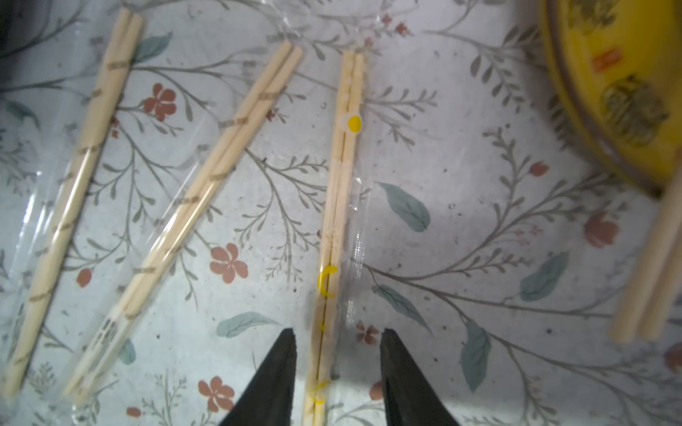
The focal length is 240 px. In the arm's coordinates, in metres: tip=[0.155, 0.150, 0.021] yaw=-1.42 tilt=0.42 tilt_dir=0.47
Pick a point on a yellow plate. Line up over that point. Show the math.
Yellow plate: at (612, 42)
Spot straight below the gripper: (343, 326)
Offset right in the picture ≈ 0.093 m
Offset up in the picture ≈ 0.106 m
Picture right, in the arm's axes = (cos(yaw), sin(yaw)) = (cos(-1.42), sin(-1.42)) = (0.150, -0.989)
Picture up, in the arm's axes = (-sin(yaw), cos(yaw)) = (0.989, 0.150)
Move = offset right × picture right + offset up × picture up = 0.093 × (0.150, -0.989) + 0.106 × (0.989, 0.150) = (0.119, -0.076) m
Target = tip + move = (0.155, 0.150) + (0.119, -0.076) = (0.274, 0.074) m
Length of the move = √(0.119² + (-0.076)²) = 0.141 m
Lined up before moving (within 0.02 m)? 0.141 ≥ 0.02, so no
